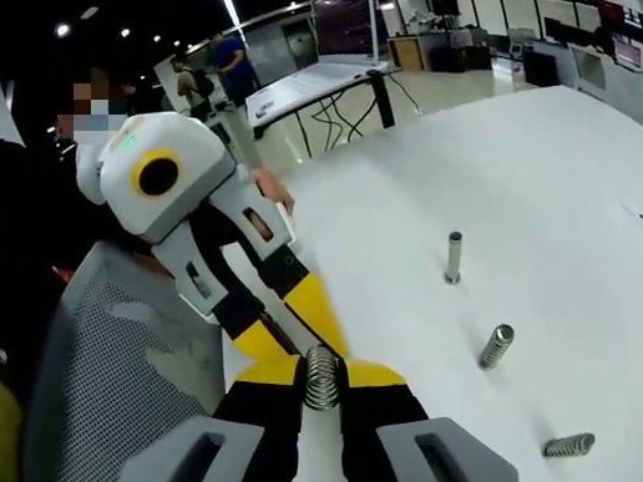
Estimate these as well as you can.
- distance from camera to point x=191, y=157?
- 121 millimeters
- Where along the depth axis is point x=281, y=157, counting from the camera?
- 2700 millimeters
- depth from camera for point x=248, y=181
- 159 millimeters
